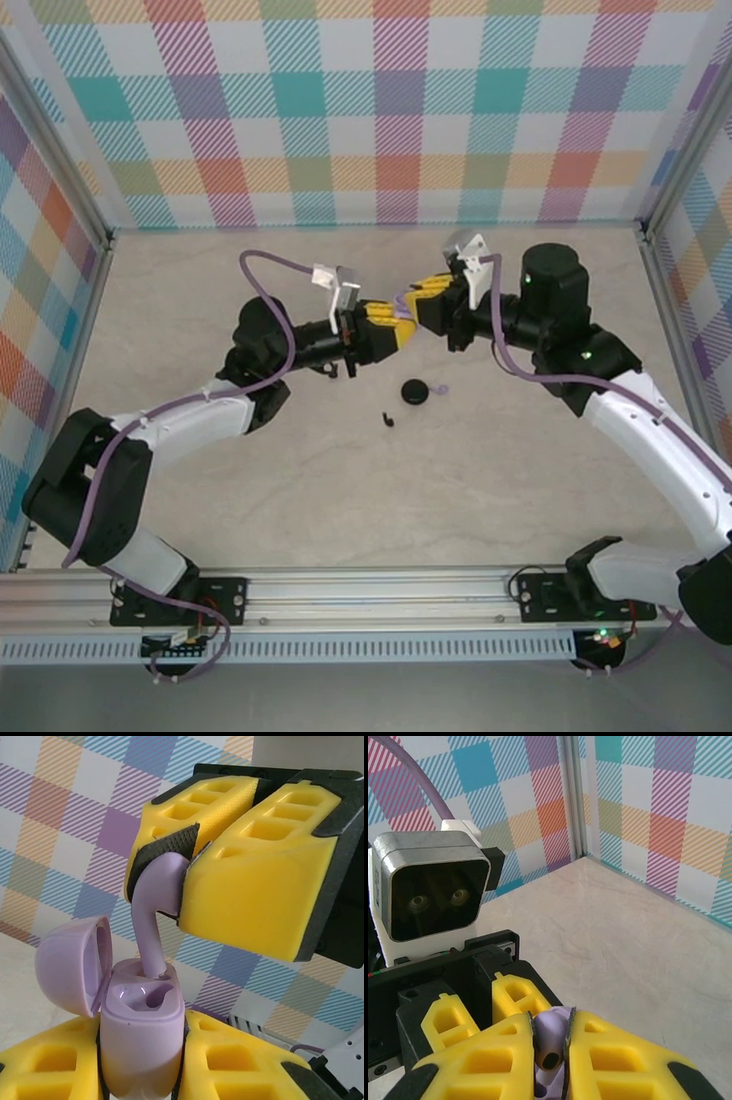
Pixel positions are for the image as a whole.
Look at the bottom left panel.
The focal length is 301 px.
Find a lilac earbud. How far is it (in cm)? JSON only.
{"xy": [154, 901], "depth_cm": 7.4}
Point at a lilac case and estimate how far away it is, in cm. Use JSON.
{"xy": [140, 1038], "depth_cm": 6.1}
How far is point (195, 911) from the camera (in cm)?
7.0
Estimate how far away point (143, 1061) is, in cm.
6.3
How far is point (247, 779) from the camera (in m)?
0.106
